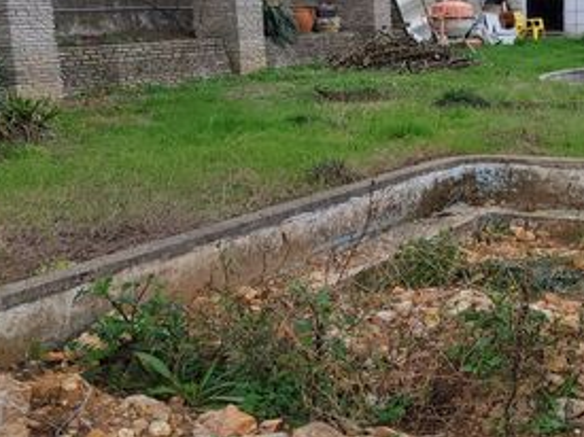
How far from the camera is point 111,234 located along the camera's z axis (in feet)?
18.9

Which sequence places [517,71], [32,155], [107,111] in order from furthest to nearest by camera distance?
1. [517,71]
2. [107,111]
3. [32,155]

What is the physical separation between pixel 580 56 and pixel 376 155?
10.1m

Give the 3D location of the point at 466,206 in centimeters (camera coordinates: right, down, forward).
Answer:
(134, -9, 757)

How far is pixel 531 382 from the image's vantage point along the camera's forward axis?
397cm

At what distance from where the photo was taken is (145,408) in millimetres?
3884

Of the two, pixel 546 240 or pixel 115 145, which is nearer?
pixel 546 240

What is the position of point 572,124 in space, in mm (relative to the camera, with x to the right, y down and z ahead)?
(2668, -894, 9227)

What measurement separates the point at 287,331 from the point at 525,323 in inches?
37.7

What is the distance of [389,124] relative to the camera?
9242 mm

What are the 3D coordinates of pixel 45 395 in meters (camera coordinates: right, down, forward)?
(-0.93, 0.67, 4.08)

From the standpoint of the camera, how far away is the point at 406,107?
1054 cm

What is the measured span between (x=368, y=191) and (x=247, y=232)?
121 cm

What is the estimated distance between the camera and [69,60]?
1340cm

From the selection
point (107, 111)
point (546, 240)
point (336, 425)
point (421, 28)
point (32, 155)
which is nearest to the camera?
point (336, 425)

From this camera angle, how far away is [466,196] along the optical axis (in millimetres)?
7706

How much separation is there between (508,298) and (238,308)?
119 cm

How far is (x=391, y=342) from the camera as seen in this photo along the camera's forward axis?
14.6ft

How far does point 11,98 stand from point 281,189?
3.95 metres

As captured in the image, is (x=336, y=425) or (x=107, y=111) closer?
(x=336, y=425)

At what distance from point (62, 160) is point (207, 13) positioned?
27.6 feet

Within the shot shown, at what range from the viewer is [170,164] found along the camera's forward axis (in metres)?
7.69

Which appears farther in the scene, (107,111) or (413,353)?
(107,111)
